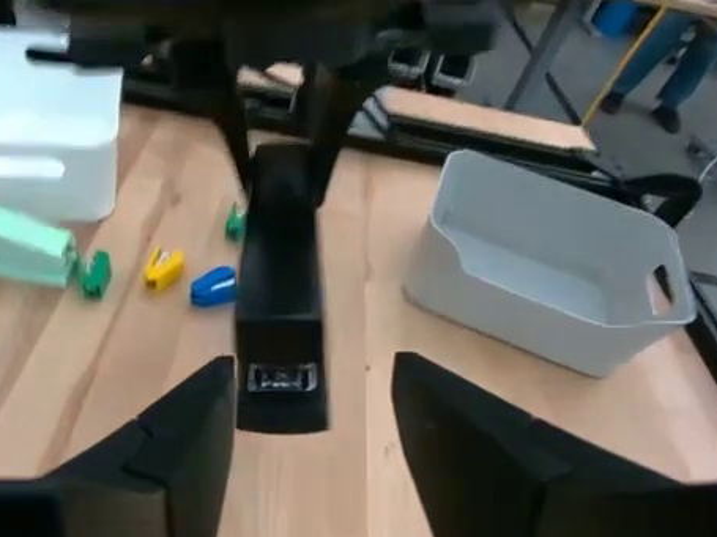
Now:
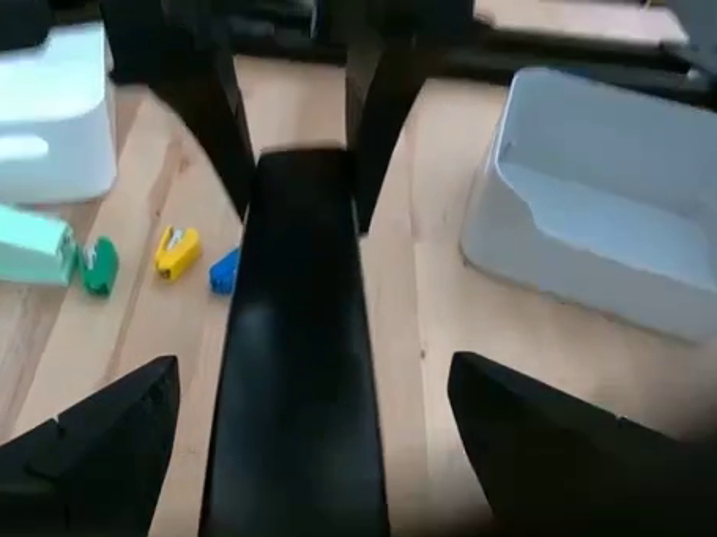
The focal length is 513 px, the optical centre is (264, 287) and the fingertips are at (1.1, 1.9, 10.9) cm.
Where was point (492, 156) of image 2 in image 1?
[431, 213]
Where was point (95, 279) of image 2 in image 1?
[91, 282]
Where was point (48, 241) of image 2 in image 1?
[56, 246]
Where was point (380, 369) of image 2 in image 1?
[332, 377]
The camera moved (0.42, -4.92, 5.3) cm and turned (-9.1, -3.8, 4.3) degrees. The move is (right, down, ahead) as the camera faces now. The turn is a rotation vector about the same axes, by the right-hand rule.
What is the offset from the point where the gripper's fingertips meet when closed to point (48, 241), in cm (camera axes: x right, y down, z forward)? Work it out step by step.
Same point in image 1: (56, 246)
Lens distortion: small
Without the rotation = (56, 246) rotated by (9.1, 3.8, -4.3) degrees = (85, 179)
Shift in y = 179 − 241 = -62 px
Pixels from centre = 179 − 287 = -108 px
Depth = (focal length × move down − pixels from centre × move ahead) ÷ shift = (513 × (-4.92) − (-108) × 5.3) ÷ (-62) = (-2523.96 − (-572.4)) ÷ (-62) = -1951.56 ÷ (-62) = 31.5 cm
Right of the camera = (x − centre x) × depth ÷ focal length = (48 − 264) × 31.5 ÷ 513 = -13.3 cm
Down from the camera = (y − centre y) × depth ÷ focal length = (241 − 287) × 31.5 ÷ 513 = -2.8 cm
Offset = (right, down, depth) − fingertips = (-13.3, -2.8, 31.5) − (1.1, 1.9, 10.9) = (-14.4, -4.7, 20.6) cm
Between the fingers? no
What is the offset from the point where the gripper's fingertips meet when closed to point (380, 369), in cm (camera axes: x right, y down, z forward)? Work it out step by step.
Same point in image 1: (332, 377)
Lens distortion: small
Without the rotation = (332, 377) rotated by (9.1, 3.8, -4.3) degrees = (369, 289)
Shift in y = 289 − 369 = -80 px
Pixels from centre = 289 − 287 = 2 px
Depth = (focal length × move down − pixels from centre × move ahead) ÷ shift = (513 × (-4.92) − 2 × 5.3) ÷ (-80) = (-2523.96 − 10.6) ÷ (-80) = -2534.56 ÷ (-80) = 31.7 cm
Right of the camera = (x − centre x) × depth ÷ focal length = (380 − 264) × 31.7 ÷ 513 = 7.2 cm
Down from the camera = (y − centre y) × depth ÷ focal length = (369 − 287) × 31.7 ÷ 513 = 5.1 cm
Offset = (right, down, depth) − fingertips = (7.2, 5.1, 31.7) − (1.1, 1.9, 10.9) = (6.1, 3.2, 20.8) cm
Between the fingers? no
